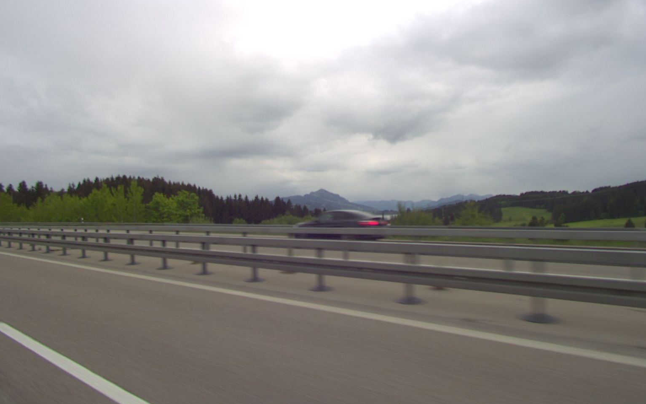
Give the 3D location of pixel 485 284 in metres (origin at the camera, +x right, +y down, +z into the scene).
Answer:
(2.36, 1.17, 6.23)

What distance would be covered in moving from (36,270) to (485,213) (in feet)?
86.2

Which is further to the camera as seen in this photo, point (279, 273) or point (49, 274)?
point (49, 274)

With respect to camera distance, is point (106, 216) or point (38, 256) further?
point (106, 216)

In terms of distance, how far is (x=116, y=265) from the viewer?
13216mm

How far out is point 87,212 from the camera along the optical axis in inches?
2447

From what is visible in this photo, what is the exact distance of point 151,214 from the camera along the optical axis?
5946 cm

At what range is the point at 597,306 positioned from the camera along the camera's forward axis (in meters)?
6.43

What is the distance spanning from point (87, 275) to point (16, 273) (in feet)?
7.34

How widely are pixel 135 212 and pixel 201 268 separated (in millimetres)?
52347

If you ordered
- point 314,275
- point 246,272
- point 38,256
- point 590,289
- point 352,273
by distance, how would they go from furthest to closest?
point 38,256 > point 246,272 > point 314,275 > point 352,273 > point 590,289

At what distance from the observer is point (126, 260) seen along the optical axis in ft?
47.1

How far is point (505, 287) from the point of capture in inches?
239

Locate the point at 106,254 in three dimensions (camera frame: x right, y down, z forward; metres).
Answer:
(-8.76, 2.06, 16.51)

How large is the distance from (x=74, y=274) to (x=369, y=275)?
844cm

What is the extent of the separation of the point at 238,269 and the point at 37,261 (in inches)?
345

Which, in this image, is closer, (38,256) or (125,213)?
(38,256)

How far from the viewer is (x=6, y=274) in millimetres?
11217

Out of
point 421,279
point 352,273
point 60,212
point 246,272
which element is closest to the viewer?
point 421,279

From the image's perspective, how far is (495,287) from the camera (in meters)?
6.14

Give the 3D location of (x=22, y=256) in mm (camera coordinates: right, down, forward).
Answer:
(-12535, 2200, 16816)

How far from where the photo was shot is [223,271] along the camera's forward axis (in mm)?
10979

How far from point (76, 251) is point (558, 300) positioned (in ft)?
62.3
